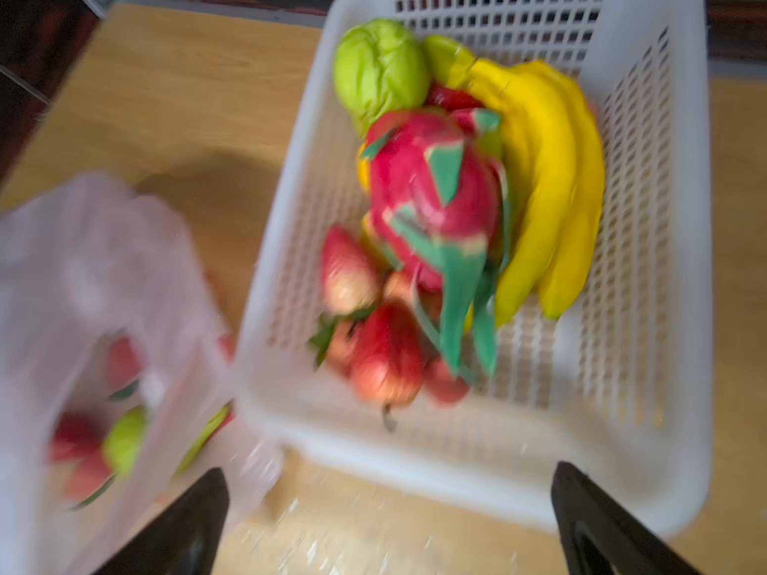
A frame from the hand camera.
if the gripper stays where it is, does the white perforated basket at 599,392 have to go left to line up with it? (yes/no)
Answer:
yes
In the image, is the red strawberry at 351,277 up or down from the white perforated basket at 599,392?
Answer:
up
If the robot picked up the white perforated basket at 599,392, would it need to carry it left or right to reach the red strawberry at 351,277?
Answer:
left
